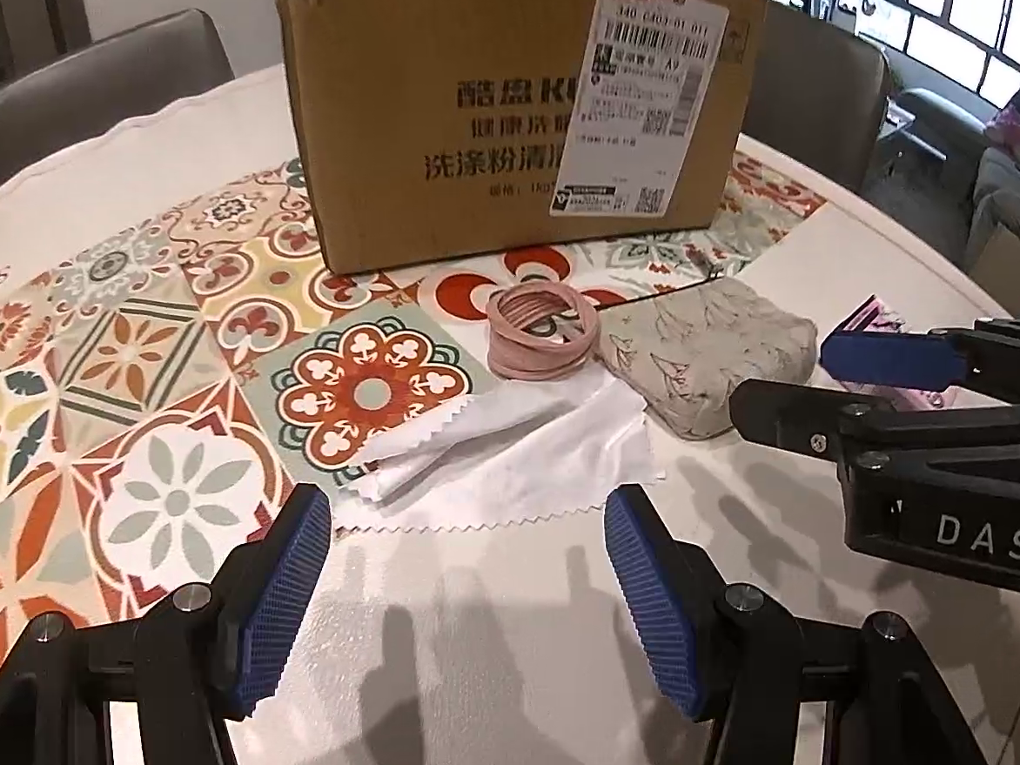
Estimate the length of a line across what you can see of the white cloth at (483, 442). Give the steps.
Real size ~ 4.5 cm
Edge pixels: (473, 396), (503, 523)
Size in pixels = sqrt((503 - 473)**2 + (523 - 396)**2) = 130 px
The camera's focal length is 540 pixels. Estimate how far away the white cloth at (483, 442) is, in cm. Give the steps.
Depth = focal length * real size / size in pixels = 540 * 4.5 / 130 = 18.7 cm
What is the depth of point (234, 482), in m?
0.183
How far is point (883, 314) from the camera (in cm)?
20.9
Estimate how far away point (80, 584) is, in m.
0.147
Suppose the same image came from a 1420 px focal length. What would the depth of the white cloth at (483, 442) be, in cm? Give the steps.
Depth = focal length * real size / size in pixels = 1420 * 4.5 / 130 = 49.2 cm
